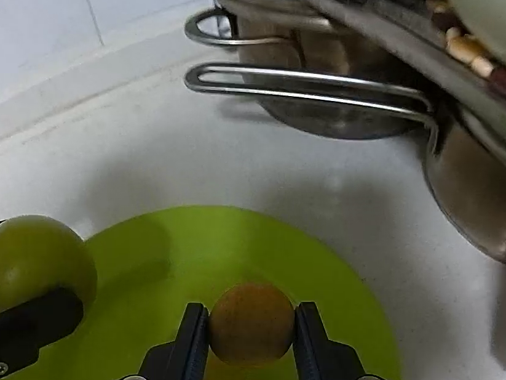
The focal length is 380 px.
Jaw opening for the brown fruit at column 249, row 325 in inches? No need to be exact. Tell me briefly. Roughly 1 inch.
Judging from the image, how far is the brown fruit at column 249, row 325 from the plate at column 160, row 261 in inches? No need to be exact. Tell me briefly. Close to 5 inches.
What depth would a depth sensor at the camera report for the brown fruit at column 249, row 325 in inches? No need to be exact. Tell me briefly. About 4 inches.
